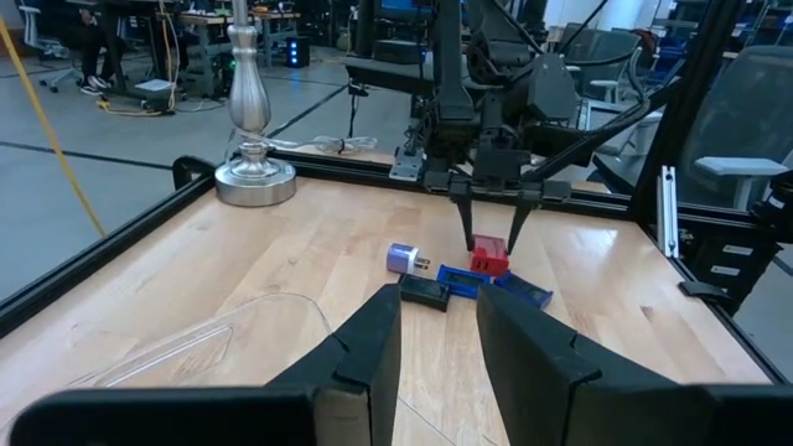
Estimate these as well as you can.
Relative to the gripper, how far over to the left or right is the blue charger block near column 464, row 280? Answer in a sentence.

My estimate is 6.4 centimetres right.

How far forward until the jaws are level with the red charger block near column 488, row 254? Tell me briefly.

35.5 centimetres or so.

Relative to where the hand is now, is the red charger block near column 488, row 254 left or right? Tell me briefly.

Right!

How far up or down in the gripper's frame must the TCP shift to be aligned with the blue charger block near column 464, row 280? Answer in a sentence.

Move the gripper 16.6 centimetres down.

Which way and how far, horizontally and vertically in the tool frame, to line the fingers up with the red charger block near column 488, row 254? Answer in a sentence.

It's 9.7 centimetres right and 14.4 centimetres down in the gripper's frame.

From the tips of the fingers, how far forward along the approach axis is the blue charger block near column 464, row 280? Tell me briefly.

About 33.0 centimetres.

